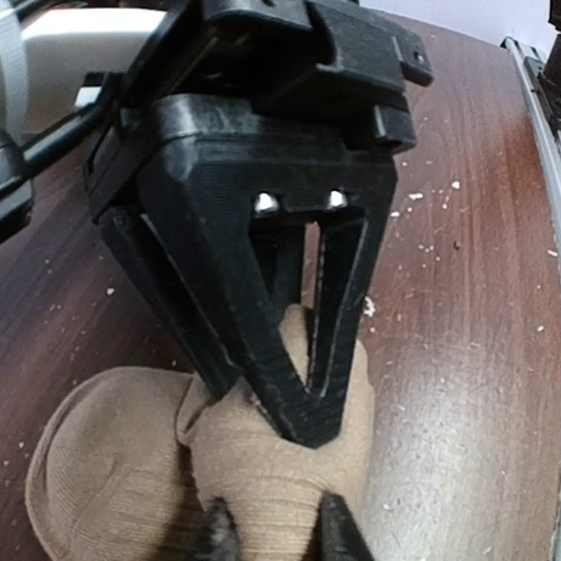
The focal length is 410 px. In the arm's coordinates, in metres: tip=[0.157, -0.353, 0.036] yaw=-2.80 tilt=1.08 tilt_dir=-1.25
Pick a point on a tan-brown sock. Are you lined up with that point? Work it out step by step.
Tan-brown sock: at (271, 481)
Spot straight below the gripper: (277, 513)
Gap right in the image ≈ -0.002 m
Gap up in the image ≈ 0.005 m
Image right, in the arm's axes = (cos(yaw), sin(yaw)) = (cos(-2.80), sin(-2.80)) = (-0.942, -0.335)
Image up, in the arm's axes = (-sin(yaw), cos(yaw)) = (0.335, -0.942)
Move = gap right × image right + gap up × image up = -0.002 × (-0.942, -0.335) + 0.005 × (0.335, -0.942) = (0.004, -0.004) m
Goal = tip + move = (0.157, -0.353) + (0.004, -0.004) = (0.161, -0.357) m
Length of the move = √(0.004² + (-0.004)²) = 0.006 m
Lined up (within 0.02 m)? 0.006 < 0.02, so yes
